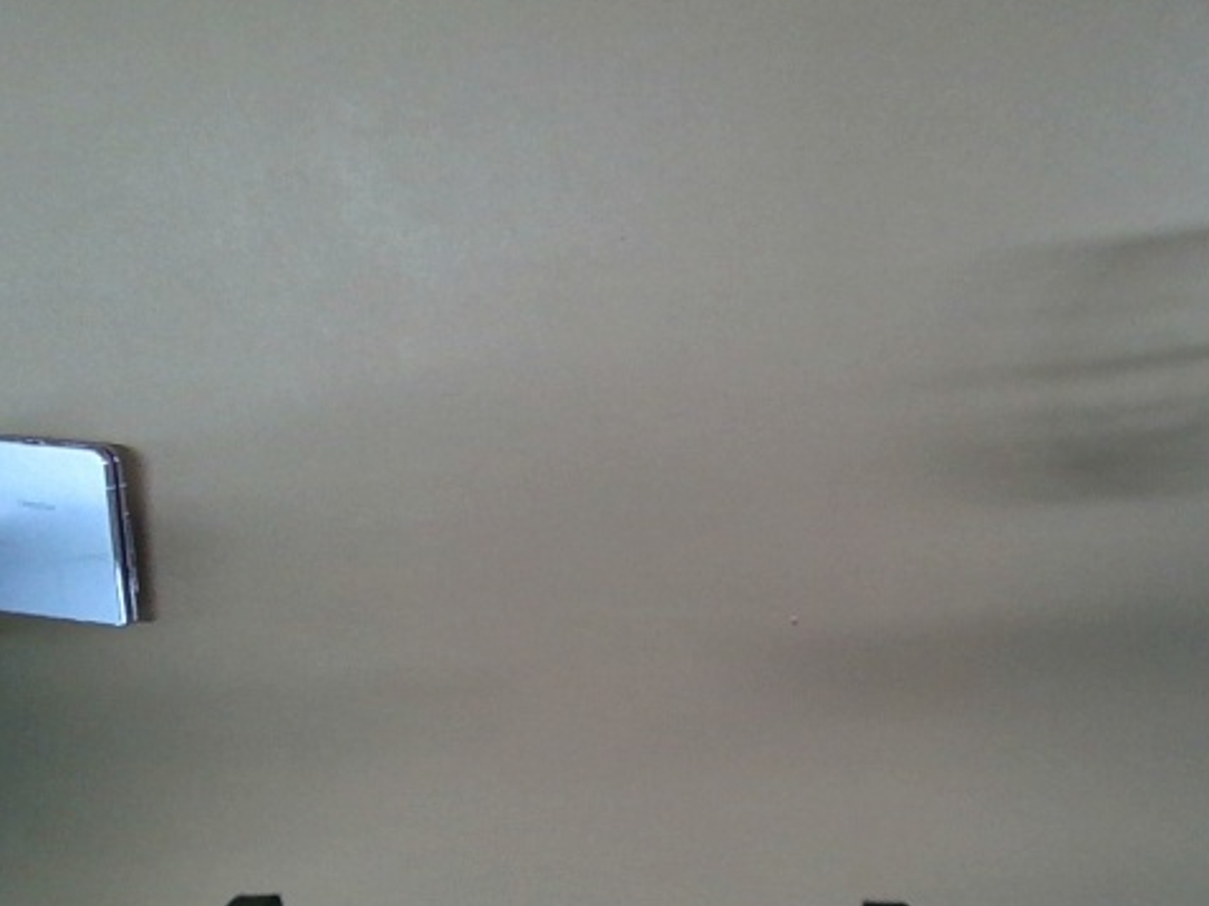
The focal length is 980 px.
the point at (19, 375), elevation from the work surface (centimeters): 0
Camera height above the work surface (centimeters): 42
